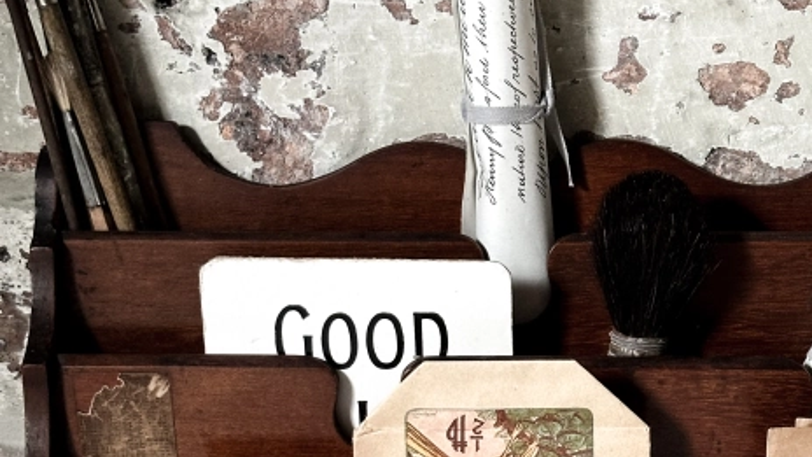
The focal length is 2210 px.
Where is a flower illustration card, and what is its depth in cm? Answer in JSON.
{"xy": [501, 438], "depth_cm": 72.4}
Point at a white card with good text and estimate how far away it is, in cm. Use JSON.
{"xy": [357, 317], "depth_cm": 73.7}
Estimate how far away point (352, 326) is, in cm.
73.8
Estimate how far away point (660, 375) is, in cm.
72.8
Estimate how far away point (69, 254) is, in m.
0.752
